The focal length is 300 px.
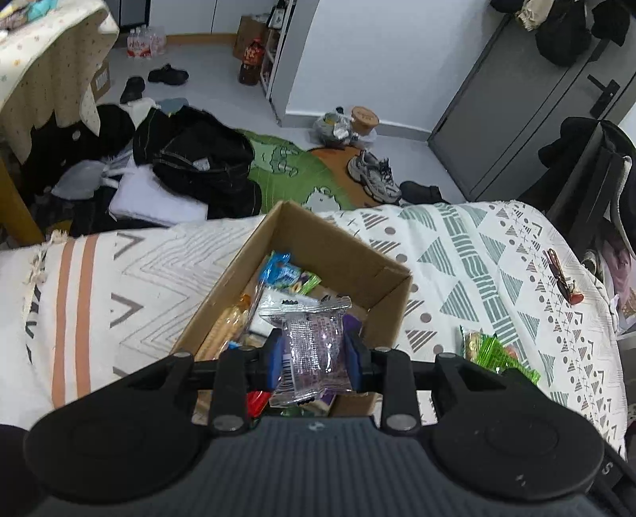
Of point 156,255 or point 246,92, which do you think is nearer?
point 156,255

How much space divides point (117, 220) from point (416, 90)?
4.632ft

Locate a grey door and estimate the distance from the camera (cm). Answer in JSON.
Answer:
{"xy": [517, 100], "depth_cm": 97.9}

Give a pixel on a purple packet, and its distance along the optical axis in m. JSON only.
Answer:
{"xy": [314, 350], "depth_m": 0.140}

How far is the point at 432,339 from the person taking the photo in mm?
350

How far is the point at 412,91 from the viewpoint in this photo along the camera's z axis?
123.9 centimetres

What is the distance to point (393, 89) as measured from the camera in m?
1.207

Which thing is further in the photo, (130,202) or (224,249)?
(130,202)

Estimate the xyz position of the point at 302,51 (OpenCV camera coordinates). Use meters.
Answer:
(-0.051, -0.842, 0.944)

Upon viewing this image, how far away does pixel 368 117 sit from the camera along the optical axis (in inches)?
46.93

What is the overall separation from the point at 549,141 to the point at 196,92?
5.521 ft

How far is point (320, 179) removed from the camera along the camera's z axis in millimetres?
1102

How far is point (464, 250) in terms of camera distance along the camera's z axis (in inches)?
17.92

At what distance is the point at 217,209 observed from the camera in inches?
32.69

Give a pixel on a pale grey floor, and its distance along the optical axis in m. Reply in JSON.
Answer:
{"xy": [207, 56], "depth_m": 1.467}

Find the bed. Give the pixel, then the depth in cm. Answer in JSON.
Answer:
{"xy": [497, 255], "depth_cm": 48.0}

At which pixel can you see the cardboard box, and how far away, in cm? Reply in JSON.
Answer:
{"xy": [338, 243], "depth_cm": 29.0}

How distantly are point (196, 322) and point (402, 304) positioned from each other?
17.9 centimetres

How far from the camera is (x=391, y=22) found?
2.874 feet

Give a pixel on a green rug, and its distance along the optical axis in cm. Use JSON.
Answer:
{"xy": [294, 167], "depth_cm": 110.5}

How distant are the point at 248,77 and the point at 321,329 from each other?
161.1 centimetres

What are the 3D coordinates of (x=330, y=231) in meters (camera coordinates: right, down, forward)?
(0.015, -0.032, 0.284)

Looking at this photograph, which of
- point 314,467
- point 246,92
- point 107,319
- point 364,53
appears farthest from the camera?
point 246,92
